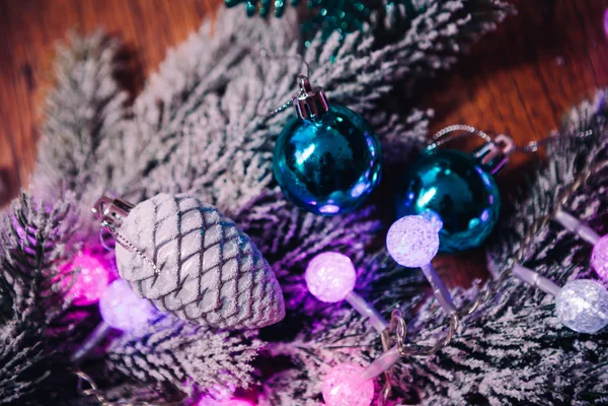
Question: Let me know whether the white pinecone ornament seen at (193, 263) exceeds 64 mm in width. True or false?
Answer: false

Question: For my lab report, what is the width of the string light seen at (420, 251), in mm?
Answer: 17 mm

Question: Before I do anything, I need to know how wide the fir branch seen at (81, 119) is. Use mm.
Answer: 34 mm

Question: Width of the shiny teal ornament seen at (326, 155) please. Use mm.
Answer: 42 mm

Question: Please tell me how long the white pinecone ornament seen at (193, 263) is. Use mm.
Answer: 78 mm

